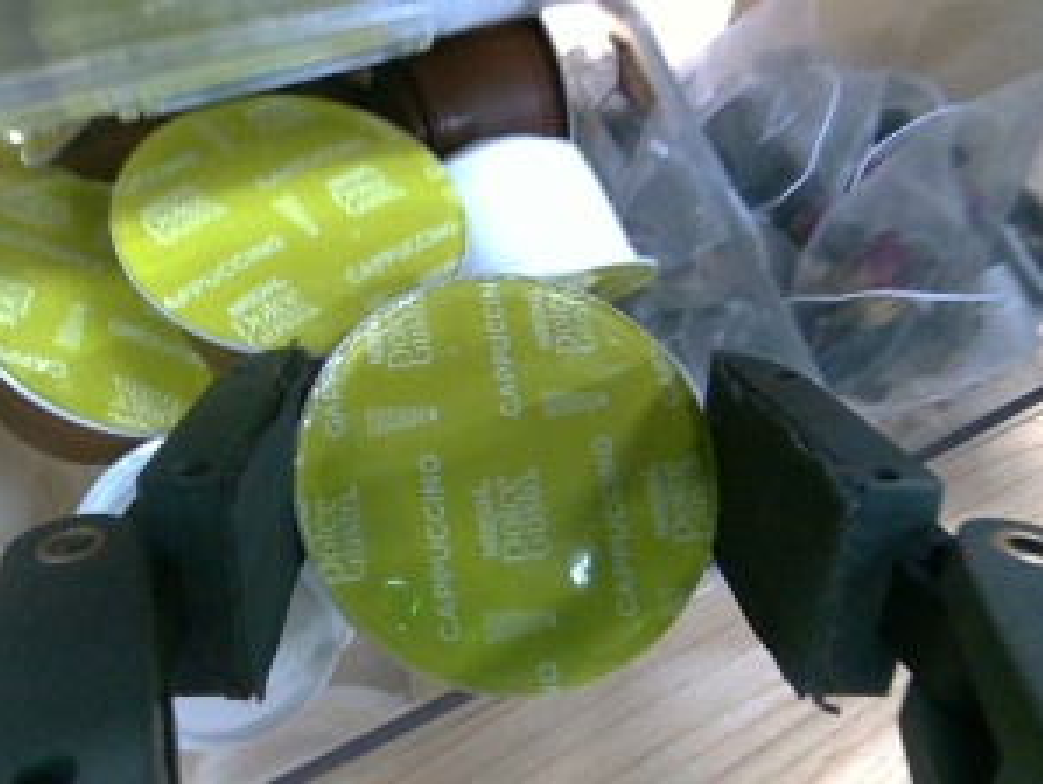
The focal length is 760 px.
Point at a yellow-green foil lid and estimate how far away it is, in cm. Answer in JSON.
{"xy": [505, 481], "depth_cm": 8.4}
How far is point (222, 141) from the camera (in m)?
0.116
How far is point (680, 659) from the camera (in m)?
0.181
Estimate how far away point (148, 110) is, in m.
0.099
